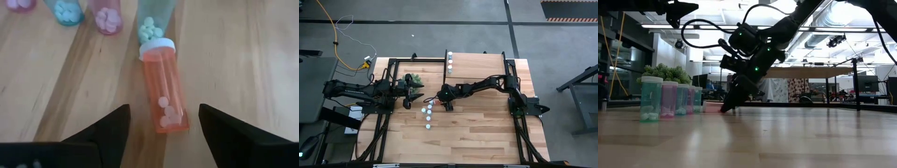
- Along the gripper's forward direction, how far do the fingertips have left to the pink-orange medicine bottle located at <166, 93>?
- 0.010 m
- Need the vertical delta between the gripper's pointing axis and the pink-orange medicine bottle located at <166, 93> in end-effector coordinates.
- 0.008 m up
